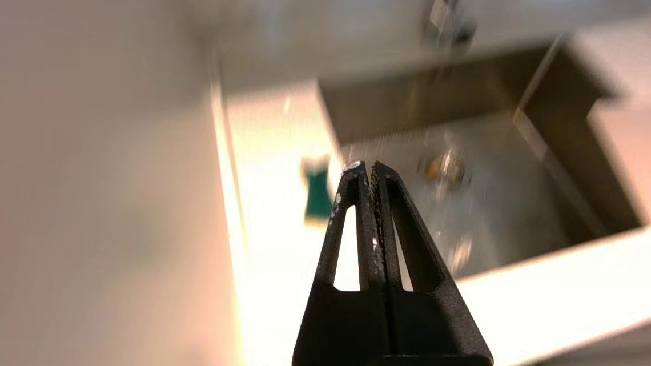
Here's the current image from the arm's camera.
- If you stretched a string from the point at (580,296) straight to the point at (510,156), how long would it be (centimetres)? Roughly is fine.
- approximately 43 cm
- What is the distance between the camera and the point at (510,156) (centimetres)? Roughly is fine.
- approximately 81 cm
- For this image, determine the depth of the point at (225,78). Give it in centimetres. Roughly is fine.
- approximately 64 cm
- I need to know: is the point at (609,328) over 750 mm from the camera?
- no
